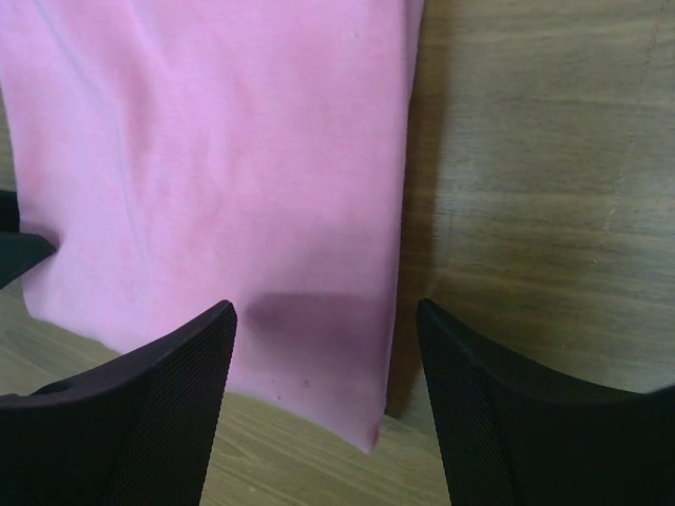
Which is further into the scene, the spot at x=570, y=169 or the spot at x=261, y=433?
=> spot at x=261, y=433
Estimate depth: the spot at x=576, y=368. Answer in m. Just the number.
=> 0.138
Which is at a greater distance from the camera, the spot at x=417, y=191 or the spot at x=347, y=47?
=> spot at x=417, y=191
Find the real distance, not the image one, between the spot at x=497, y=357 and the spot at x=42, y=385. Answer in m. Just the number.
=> 0.370
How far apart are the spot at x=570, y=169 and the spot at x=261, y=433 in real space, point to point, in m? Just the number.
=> 0.186
